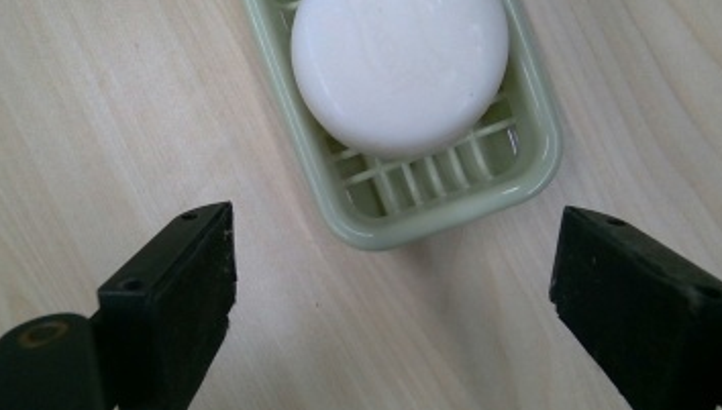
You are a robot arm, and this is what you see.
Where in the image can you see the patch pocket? I'd need a view that shows the patch pocket, and this one doesn't.
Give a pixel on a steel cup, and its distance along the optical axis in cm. I don't see a steel cup.
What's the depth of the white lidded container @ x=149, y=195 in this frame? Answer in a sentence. I can't find the white lidded container in this picture.
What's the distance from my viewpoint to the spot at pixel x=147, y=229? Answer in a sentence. The camera sees the spot at pixel x=147, y=229 at a depth of 18.7 cm.
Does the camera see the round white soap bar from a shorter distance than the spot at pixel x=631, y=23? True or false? True
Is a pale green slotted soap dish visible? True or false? True
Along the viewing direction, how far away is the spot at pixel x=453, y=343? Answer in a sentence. The image puts the spot at pixel x=453, y=343 at a depth of 18.4 cm.
